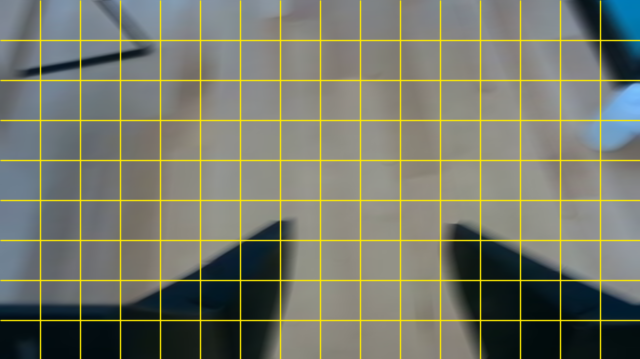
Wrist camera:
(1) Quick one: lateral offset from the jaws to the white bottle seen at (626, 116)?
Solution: 8.7 inches right
